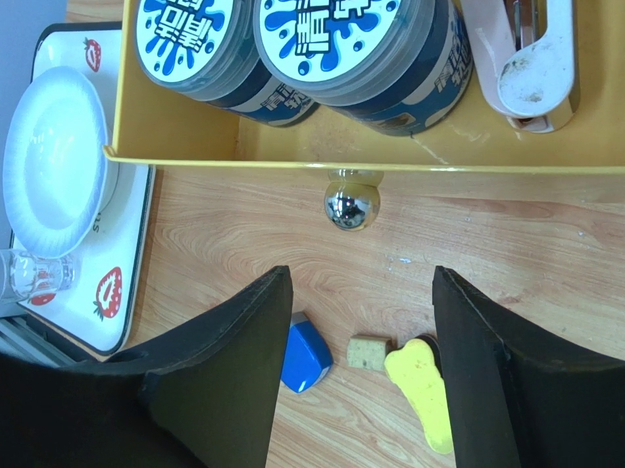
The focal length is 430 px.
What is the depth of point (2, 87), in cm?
53.9
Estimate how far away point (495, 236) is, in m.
0.277
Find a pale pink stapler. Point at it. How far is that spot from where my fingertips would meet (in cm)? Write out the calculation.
Where the fingertips would meet: at (360, 278), depth: about 14.9 cm
Pale pink stapler: at (521, 41), depth: about 15.3 cm
Ahead = object depth - fingertip depth = 15.3 - 14.9 = 0.4 cm
Right of the fingertips: about 5.8 cm
Down from the fingertips: about -8.5 cm
Total distance = sqrt(ahead^2 + right^2 + down^2) = sqrt(0.4^2 + 5.8^2 + (-8.5)^2) = 10.3 cm
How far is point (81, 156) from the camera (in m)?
0.484
